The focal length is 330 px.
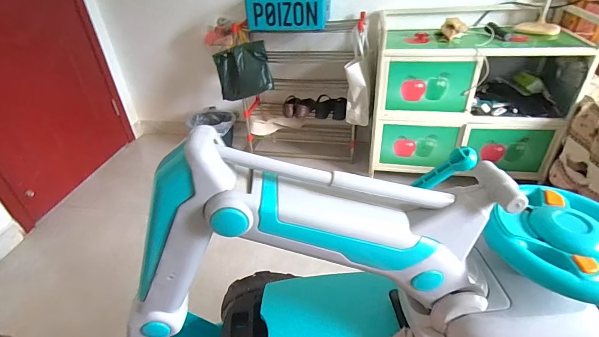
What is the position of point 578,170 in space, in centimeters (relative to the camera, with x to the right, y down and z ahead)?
(100.7, 0.7, 125.4)

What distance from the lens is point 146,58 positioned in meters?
1.908

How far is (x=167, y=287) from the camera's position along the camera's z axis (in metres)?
0.338

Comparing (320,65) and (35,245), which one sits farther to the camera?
(320,65)

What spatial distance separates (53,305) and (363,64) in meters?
1.482

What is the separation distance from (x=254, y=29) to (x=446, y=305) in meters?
1.441

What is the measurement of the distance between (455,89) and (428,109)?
0.122 metres

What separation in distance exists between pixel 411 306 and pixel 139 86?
6.579 ft

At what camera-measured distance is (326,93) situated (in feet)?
5.845

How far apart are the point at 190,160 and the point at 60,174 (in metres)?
1.706

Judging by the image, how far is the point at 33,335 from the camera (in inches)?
42.33

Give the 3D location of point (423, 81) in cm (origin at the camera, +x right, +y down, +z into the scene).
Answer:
(49.3, -34.8, 135.6)

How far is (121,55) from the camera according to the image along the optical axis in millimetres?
1891

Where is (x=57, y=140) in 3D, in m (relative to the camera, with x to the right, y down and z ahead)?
(-1.177, -0.136, 1.582)

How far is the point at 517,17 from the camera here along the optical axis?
1.481m

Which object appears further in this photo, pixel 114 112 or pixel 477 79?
pixel 114 112

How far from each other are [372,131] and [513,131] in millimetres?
550

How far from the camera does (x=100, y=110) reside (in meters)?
1.785

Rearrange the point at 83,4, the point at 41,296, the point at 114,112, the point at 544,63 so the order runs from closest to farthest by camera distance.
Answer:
the point at 41,296 → the point at 544,63 → the point at 83,4 → the point at 114,112

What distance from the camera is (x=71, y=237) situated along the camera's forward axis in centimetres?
129.5

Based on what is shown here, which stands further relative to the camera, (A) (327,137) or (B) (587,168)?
(A) (327,137)

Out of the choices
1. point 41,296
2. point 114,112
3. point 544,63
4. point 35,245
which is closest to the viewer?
point 41,296

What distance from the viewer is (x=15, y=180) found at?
139.4 cm
